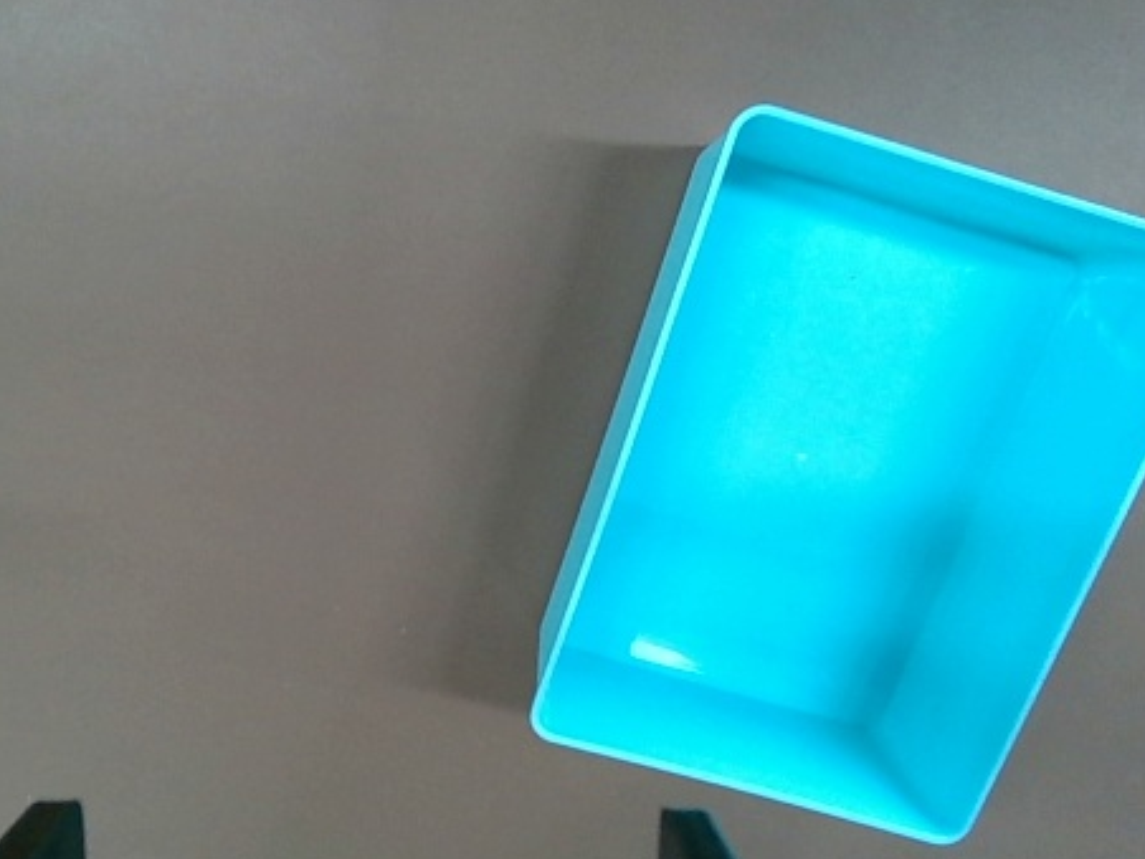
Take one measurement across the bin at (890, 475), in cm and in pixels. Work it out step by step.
Physical size ≈ 31.9 cm
Edges: (775, 800), (984, 172)
Size in the image = √((984 - 775)² + (800 - 172)²) = 662 px
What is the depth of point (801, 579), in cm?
57.9
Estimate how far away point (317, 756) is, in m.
0.622
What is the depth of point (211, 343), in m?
0.557
